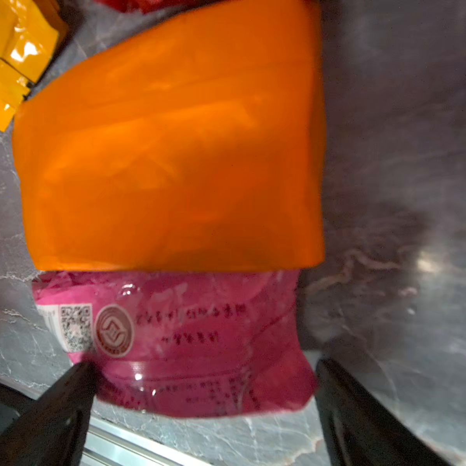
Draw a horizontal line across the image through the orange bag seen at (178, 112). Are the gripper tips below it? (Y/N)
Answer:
Y.
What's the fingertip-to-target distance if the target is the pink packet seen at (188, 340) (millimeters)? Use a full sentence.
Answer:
The distance separating the pink packet seen at (188, 340) from the fingertips is 29 mm.
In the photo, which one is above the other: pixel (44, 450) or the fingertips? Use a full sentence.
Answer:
In the photo, the fingertips are above pixel (44, 450).
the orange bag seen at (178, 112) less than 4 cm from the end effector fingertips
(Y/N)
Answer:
N
